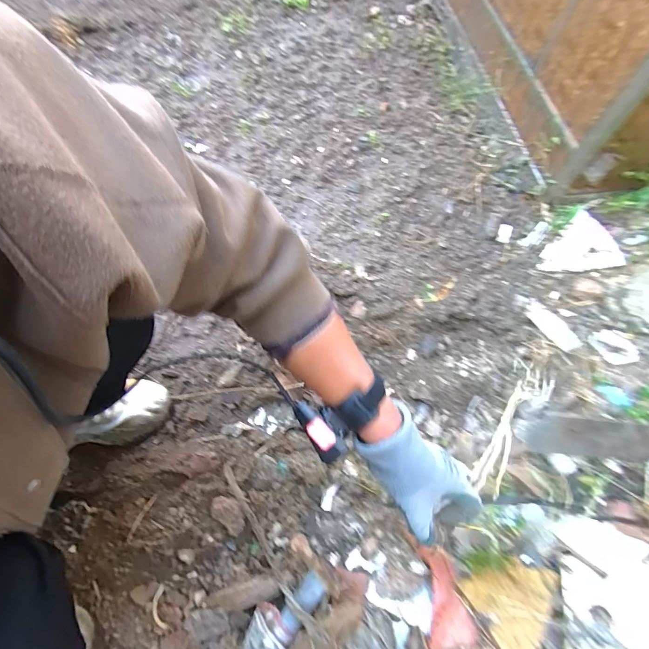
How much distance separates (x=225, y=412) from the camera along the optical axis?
589 mm

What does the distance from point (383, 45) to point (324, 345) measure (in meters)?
0.990

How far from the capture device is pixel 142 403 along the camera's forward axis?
0.573 meters

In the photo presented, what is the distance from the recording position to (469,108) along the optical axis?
3.065ft

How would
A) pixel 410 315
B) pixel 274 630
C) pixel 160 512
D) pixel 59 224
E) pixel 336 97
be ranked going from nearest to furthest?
pixel 59 224 < pixel 274 630 < pixel 160 512 < pixel 410 315 < pixel 336 97

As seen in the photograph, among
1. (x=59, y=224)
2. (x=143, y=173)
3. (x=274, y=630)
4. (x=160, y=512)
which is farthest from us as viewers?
(x=160, y=512)

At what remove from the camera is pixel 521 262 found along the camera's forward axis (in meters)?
0.746

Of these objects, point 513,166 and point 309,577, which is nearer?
point 309,577

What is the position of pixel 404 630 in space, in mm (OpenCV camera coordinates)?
(93, 356, 408)

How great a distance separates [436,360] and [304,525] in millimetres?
357

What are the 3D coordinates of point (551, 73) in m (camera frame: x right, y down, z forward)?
(0.434, -0.477, 0.749)

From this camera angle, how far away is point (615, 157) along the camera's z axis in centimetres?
69.9

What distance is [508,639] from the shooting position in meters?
0.414

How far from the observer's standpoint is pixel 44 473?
234mm

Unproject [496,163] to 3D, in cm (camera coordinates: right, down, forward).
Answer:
(37.0, -34.1, 82.5)

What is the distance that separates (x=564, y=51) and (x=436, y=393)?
66.7cm

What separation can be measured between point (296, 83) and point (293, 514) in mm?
1005

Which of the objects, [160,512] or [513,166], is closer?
[160,512]

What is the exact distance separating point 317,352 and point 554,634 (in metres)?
0.451

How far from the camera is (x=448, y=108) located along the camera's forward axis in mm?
930

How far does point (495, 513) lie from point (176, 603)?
478 millimetres

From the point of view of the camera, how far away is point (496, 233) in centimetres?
77.5

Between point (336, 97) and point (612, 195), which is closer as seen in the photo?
point (612, 195)
